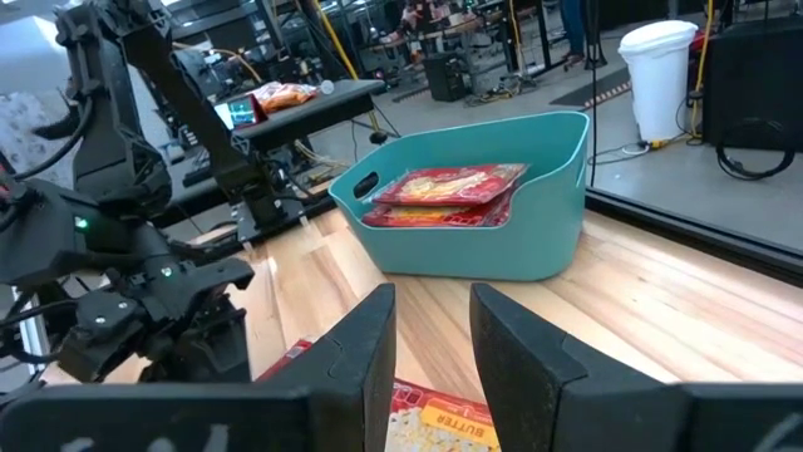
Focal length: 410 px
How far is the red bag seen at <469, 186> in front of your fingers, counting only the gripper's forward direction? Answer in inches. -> 13.5 inches
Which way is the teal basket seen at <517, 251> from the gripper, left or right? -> right
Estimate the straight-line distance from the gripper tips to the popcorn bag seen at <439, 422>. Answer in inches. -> 8.6 inches
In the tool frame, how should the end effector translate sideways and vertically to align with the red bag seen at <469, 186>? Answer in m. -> 0.069 meters to the right, 0.059 meters down
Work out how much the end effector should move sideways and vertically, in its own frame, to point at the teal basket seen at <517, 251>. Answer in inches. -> 4.0 inches to the right, 3.9 inches down
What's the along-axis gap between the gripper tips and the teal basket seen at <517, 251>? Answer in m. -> 0.255 meters
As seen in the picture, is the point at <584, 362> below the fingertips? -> yes
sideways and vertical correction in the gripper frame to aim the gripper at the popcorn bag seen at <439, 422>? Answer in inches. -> 0.8 inches to the right, 6.9 inches down
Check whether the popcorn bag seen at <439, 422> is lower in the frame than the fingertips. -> yes
